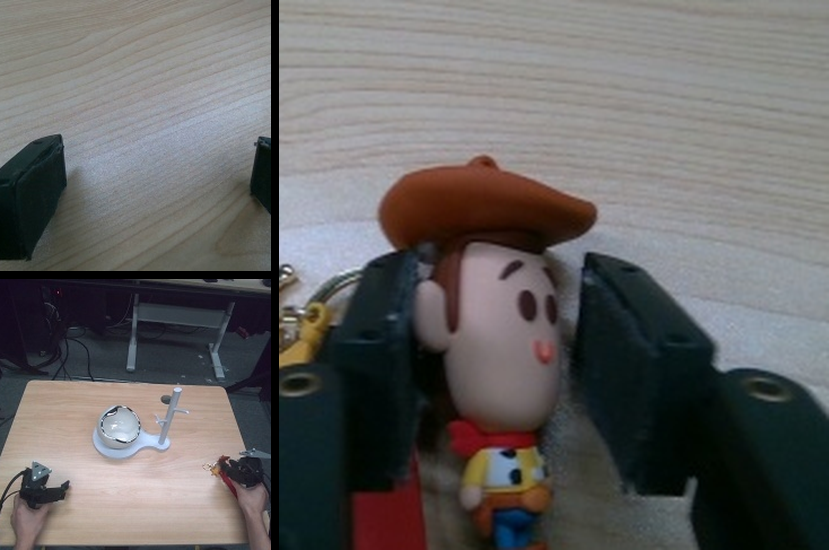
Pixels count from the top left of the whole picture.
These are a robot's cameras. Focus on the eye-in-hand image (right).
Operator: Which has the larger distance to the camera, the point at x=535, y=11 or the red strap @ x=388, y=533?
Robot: point at x=535, y=11
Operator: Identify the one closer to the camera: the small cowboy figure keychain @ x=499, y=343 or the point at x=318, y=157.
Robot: small cowboy figure keychain @ x=499, y=343
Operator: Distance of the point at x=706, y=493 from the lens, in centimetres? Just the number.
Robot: 7.1
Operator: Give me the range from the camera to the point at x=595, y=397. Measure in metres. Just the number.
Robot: 0.089
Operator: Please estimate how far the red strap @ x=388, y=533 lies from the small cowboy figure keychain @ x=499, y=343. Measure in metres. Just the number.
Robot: 0.032
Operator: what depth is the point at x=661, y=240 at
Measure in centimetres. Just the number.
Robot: 12.9
